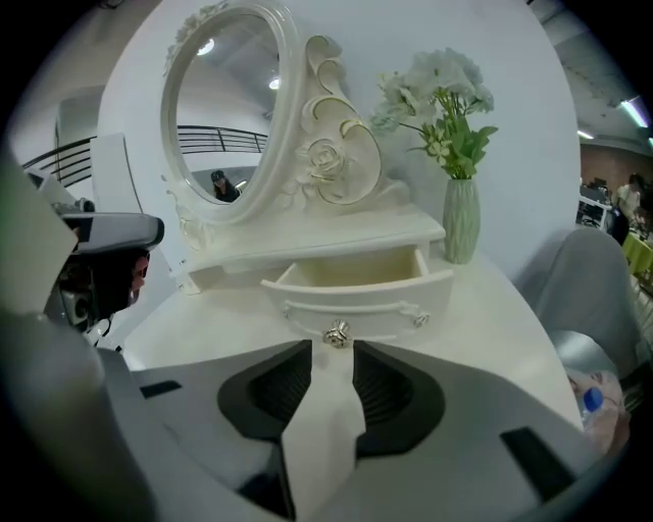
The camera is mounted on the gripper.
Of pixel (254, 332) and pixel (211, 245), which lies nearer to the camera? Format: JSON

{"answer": "pixel (254, 332)"}

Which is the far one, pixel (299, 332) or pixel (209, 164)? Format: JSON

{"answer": "pixel (209, 164)"}

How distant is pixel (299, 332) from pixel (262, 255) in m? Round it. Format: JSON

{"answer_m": 0.12}

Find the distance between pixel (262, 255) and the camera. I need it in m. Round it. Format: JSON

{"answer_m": 0.21}

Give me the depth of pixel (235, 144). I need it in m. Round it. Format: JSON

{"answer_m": 3.01}

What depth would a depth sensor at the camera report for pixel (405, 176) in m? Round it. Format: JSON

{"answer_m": 0.21}

